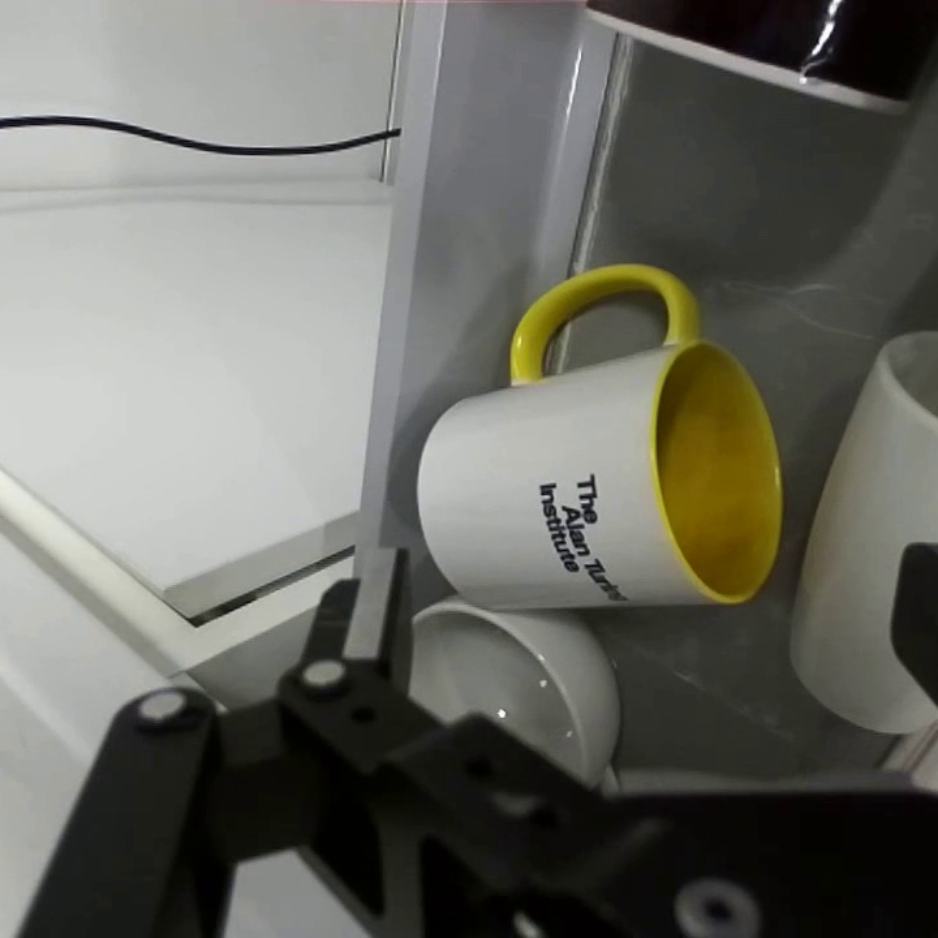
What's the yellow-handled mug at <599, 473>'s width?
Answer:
11.7 cm.
